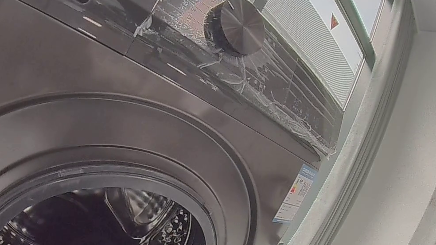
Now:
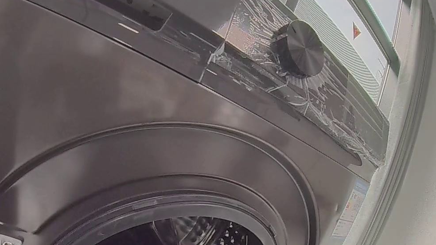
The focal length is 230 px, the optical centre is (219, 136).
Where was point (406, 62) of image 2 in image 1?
[381, 57]
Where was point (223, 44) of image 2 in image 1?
[151, 17]
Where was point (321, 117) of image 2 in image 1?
[260, 97]
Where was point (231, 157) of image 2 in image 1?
[160, 131]
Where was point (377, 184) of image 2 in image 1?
[341, 174]
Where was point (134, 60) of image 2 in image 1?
[61, 31]
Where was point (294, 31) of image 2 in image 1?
[232, 8]
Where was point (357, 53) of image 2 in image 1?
[336, 44]
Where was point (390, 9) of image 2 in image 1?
[372, 4]
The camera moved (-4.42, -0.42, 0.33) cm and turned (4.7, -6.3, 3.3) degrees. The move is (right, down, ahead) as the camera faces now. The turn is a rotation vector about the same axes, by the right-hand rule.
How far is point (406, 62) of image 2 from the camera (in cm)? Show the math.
In image 1: (381, 57)
Lens distortion: too large to triangulate
Estimated depth ≈ 168.2 cm
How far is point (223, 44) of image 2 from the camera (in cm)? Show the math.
In image 1: (151, 17)
Lens distortion: too large to triangulate
Estimated depth ≈ 17.8 cm
